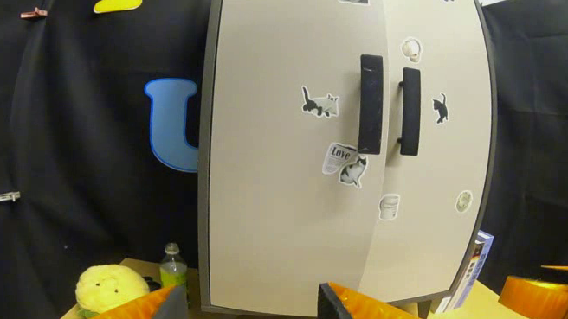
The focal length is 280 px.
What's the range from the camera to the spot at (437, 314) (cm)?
Depth: 50.8 centimetres.
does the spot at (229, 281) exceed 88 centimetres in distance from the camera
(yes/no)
No.
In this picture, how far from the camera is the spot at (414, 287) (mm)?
Around 414 millimetres.
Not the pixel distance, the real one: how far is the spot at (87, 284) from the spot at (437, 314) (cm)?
~81.1 centimetres
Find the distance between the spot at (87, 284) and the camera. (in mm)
406 millimetres from the camera.
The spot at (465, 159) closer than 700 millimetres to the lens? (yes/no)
Yes.
